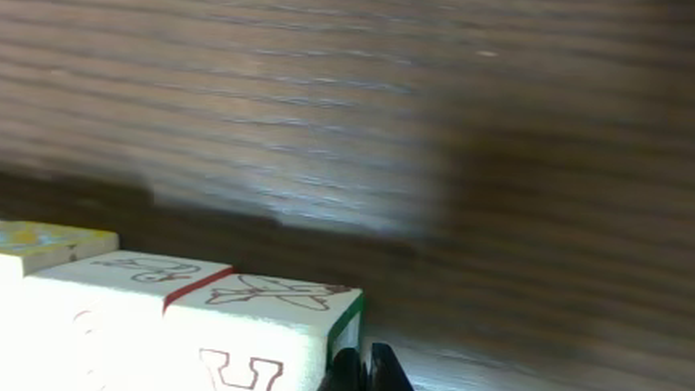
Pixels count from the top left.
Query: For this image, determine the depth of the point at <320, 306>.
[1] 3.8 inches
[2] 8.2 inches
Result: [1]
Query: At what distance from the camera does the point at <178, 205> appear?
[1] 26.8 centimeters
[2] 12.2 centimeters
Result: [2]
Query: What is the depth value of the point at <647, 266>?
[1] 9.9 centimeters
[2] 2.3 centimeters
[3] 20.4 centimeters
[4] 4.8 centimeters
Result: [1]
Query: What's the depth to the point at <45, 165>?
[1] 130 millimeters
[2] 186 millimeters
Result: [1]
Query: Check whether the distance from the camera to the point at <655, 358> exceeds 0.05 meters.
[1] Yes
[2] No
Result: [1]
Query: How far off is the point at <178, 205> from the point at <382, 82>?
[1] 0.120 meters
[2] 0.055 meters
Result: [2]
